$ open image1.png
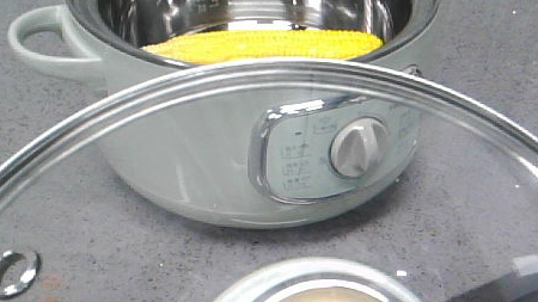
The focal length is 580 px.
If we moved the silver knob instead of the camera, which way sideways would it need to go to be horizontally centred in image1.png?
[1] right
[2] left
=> 2
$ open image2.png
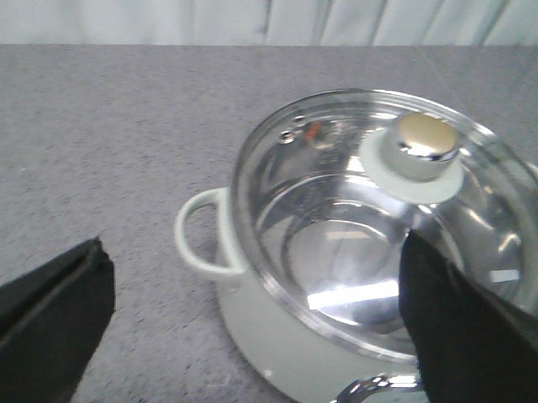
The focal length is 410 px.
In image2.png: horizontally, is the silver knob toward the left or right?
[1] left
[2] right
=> 2
